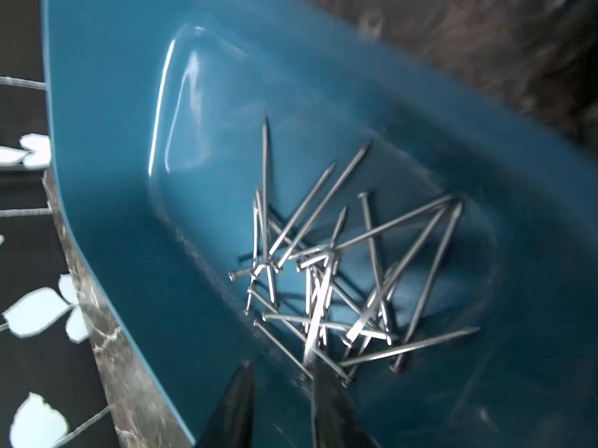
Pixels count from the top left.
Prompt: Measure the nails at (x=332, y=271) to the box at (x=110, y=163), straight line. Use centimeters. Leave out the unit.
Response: 17.5

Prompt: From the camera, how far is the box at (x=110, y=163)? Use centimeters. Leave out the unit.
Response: 17.6

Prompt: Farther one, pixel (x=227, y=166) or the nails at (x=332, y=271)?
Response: pixel (x=227, y=166)

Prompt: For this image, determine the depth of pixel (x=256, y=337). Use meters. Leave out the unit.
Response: 0.166

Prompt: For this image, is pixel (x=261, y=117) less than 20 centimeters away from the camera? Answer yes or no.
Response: Yes.

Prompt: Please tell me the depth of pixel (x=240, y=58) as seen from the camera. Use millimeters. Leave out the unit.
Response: 142

